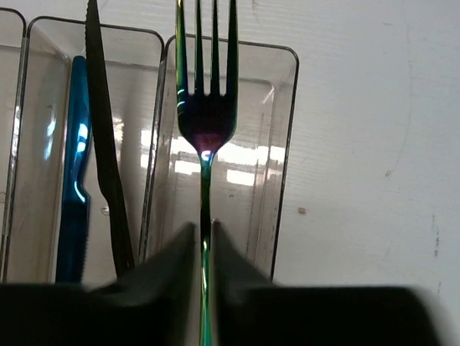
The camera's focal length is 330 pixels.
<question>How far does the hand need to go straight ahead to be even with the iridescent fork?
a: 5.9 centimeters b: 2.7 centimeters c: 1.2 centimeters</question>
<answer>b</answer>
